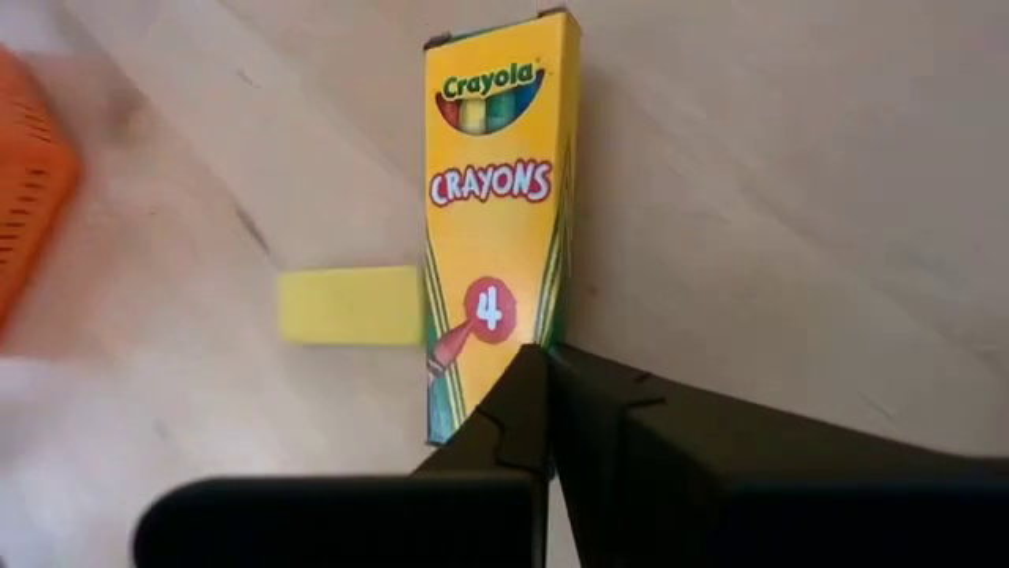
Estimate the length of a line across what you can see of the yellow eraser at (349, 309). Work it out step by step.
Real span ≈ 2.1 cm
Edges: (349, 269), (349, 343)
Span in the image = 343 - 269 = 74 px
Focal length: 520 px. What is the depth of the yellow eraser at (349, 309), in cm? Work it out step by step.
Distance = focal length × real span / span in the image = 520 × 2.1 / 74 = 14.8 cm
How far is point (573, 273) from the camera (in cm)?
12.8
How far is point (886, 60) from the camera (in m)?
0.101
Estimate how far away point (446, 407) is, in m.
0.118
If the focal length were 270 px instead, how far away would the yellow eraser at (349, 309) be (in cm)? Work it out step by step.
Distance = focal length × real span / span in the image = 270 × 2.1 / 74 = 7.7 cm
